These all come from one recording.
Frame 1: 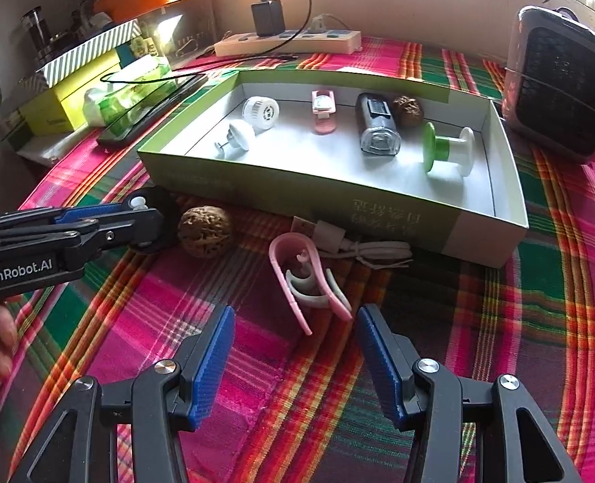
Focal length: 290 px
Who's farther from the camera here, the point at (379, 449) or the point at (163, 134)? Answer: I think the point at (163, 134).
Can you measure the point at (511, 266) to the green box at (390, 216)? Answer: Roughly 80 mm.
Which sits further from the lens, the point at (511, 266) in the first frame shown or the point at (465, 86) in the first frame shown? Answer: That's the point at (465, 86) in the first frame shown.
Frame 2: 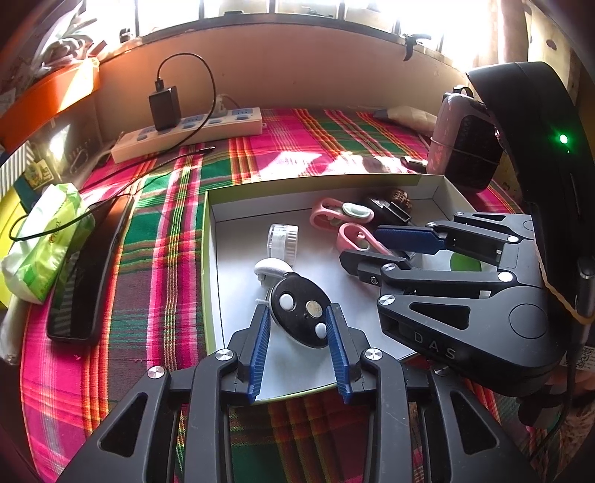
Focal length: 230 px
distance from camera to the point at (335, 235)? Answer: Depth: 184 mm.
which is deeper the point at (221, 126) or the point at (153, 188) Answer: The point at (221, 126) is further away.
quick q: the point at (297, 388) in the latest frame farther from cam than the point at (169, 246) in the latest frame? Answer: No
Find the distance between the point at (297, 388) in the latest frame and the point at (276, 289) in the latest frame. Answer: About 58 mm apart.
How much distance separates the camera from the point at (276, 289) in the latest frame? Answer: The camera is 119 mm from the point at (276, 289) in the latest frame.
